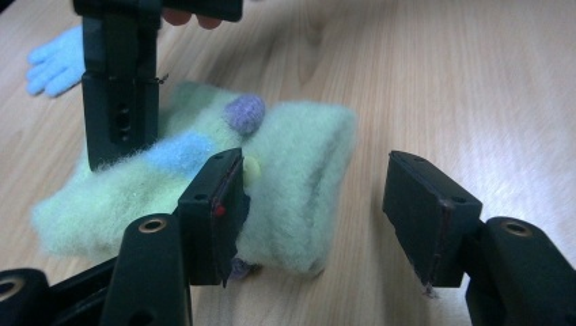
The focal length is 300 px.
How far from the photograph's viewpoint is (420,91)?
13.6 centimetres

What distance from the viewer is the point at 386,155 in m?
0.124

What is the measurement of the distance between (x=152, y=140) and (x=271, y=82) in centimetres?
8.4

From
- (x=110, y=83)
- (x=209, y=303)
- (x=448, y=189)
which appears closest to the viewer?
(x=448, y=189)

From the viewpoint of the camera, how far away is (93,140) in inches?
3.81

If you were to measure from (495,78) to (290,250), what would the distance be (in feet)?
0.388

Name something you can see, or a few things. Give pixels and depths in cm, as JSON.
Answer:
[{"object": "sock", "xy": [299, 169], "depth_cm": 9.3}]

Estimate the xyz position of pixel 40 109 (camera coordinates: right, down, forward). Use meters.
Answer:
(-0.199, -0.043, 0.234)

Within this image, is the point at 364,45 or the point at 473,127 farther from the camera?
the point at 364,45

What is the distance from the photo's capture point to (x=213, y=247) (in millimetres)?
67

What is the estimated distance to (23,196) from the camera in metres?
0.182

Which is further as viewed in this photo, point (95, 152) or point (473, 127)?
point (473, 127)

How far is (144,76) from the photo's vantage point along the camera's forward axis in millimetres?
97

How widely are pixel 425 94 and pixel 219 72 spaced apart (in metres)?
0.123

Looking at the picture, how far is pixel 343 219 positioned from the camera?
115mm

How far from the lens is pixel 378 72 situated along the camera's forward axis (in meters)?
0.150

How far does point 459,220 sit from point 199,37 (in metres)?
0.215

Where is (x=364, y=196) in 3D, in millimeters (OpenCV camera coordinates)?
(31, 13, 118)
